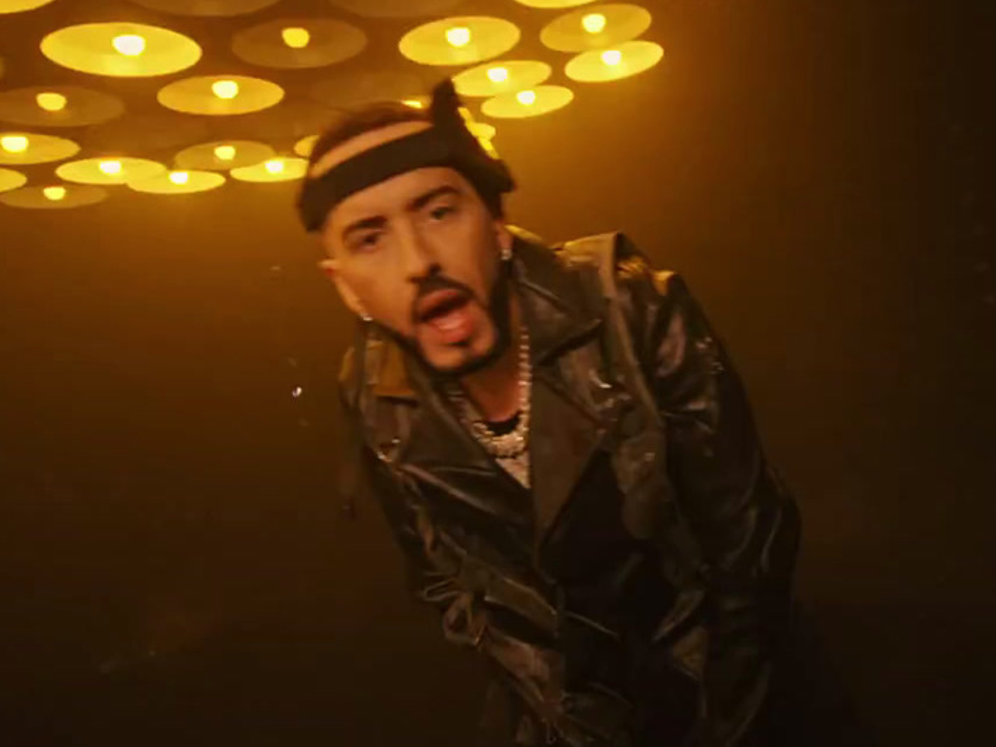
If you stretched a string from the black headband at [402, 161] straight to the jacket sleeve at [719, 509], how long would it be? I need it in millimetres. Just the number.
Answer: 421
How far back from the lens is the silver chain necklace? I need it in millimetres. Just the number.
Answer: 810
